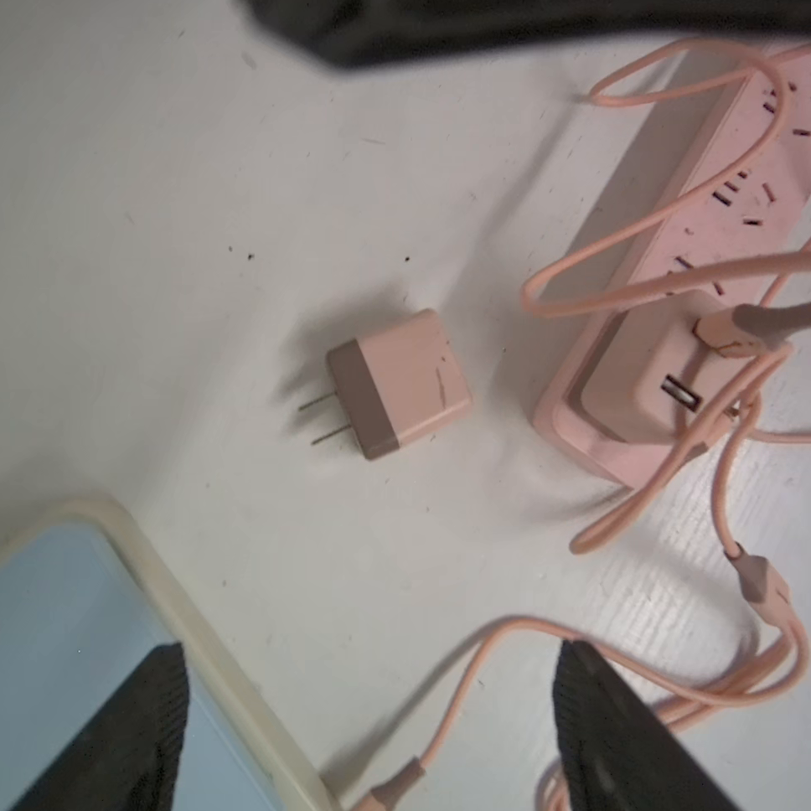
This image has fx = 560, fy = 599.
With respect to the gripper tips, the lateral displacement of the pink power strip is 14 centimetres to the right.
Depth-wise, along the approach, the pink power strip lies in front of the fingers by 15 centimetres.
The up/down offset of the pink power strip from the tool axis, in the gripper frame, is 3 centimetres up.
